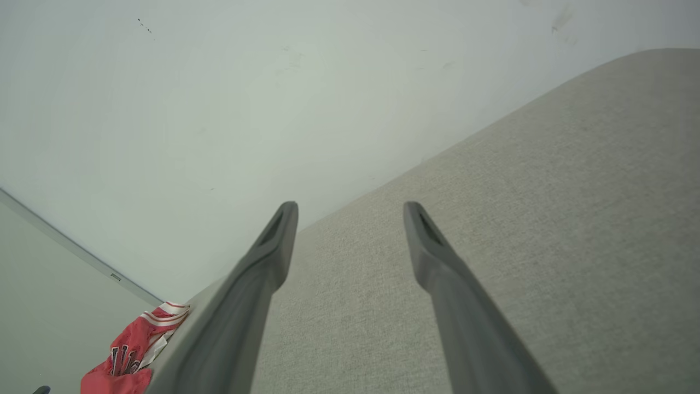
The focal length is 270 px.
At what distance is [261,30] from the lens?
529 mm

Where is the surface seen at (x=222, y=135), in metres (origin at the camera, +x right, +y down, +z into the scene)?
(-0.309, -0.145, 0.655)

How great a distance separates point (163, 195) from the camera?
2.519 feet

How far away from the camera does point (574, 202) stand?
0.720ft

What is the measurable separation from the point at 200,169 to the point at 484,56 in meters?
0.72

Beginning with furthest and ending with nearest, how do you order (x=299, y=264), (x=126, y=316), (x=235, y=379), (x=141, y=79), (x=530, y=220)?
(x=126, y=316) > (x=141, y=79) > (x=299, y=264) > (x=530, y=220) > (x=235, y=379)

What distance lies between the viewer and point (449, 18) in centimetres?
49.0

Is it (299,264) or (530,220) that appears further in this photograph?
(299,264)

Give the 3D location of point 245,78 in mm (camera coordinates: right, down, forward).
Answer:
(-224, -253, 580)

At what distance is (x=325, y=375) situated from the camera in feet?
0.80

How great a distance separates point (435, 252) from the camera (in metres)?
0.08

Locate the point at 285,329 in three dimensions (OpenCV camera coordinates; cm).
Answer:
(-7.7, 16.5, 32.3)

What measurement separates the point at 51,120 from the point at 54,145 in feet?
0.26

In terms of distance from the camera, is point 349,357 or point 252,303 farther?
point 349,357

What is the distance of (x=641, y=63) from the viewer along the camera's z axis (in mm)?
305

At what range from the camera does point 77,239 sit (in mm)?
905

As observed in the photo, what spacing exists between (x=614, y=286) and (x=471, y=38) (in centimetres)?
49.9

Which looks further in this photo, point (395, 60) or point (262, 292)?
point (395, 60)

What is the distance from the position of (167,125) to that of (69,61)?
0.26 m

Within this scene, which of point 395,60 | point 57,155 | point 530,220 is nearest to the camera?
point 530,220

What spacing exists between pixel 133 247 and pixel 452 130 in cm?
107.0

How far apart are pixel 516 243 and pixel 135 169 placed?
901mm

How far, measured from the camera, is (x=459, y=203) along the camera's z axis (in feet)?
0.99
